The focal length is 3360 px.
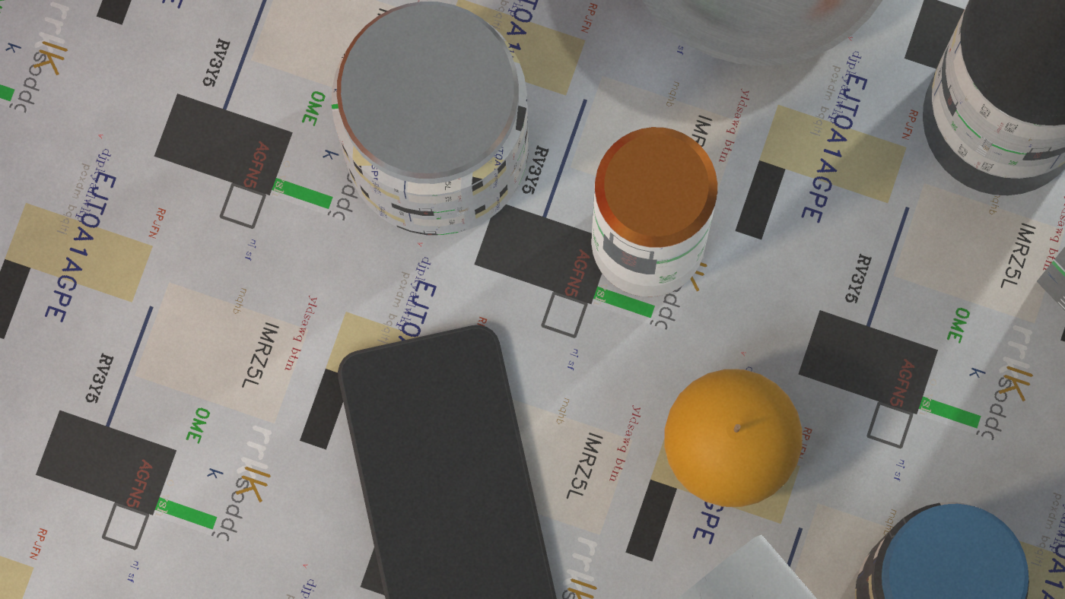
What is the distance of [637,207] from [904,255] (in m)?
0.186

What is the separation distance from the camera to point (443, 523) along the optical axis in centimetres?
154.8

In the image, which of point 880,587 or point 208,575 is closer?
point 880,587

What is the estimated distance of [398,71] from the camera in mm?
1467

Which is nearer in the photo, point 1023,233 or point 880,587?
point 880,587

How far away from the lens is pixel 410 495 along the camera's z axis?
1550mm

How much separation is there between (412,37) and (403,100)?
2.9 cm

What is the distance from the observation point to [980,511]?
143.7 cm

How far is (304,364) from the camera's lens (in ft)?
5.148

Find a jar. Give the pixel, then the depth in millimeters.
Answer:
[432, 118], 1464 millimeters

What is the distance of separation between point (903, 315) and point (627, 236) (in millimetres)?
186

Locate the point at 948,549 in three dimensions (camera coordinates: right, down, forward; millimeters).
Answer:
(177, 107, 1434)

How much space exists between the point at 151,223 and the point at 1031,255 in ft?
1.357

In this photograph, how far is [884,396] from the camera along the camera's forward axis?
1565mm

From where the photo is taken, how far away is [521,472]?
61.09 inches

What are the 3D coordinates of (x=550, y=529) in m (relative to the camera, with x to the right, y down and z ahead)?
(0.008, 0.106, 1.555)

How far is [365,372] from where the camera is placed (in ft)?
5.118
